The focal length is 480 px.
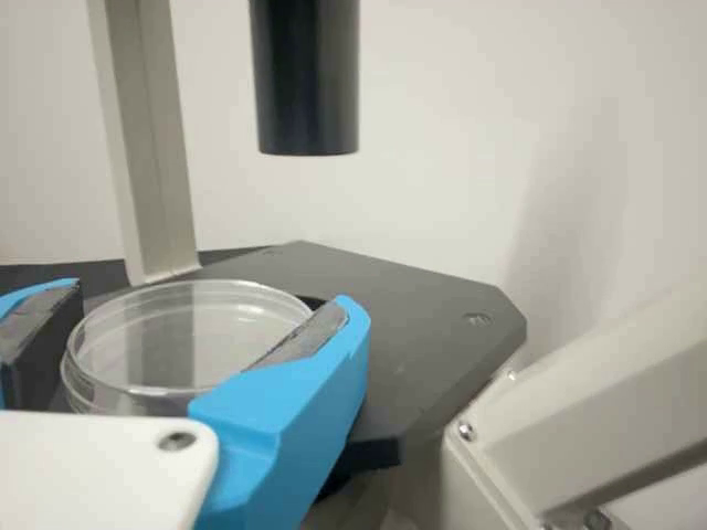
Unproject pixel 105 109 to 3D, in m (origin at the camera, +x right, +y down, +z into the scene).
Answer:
(-0.146, -0.091, 0.286)

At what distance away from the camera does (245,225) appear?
1.934 feet

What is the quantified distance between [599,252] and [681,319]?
24.7cm

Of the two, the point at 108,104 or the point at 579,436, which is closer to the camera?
the point at 579,436

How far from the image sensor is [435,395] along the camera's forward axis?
0.543ft

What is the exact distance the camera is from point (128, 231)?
308 mm

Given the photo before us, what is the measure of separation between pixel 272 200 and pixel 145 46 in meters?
0.28

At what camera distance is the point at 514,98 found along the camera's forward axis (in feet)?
1.18

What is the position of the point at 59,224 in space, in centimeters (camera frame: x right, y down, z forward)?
(-53.7, -7.1, 88.6)

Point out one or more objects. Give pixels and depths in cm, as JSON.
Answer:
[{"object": "microscope stage", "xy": [421, 319], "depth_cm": 22.4}, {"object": "black condenser tube", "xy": [304, 72], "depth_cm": 19.0}]

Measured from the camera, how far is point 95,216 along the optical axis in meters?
0.89

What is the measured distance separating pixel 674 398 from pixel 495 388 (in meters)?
0.06

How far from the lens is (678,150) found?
30.8cm

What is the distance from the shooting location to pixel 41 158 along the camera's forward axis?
842 mm

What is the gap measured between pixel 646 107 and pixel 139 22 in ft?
1.02

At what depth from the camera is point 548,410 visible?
0.15 metres

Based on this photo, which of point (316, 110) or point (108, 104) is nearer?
point (316, 110)

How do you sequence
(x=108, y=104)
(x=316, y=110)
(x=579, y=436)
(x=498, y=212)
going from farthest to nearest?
1. (x=498, y=212)
2. (x=108, y=104)
3. (x=316, y=110)
4. (x=579, y=436)
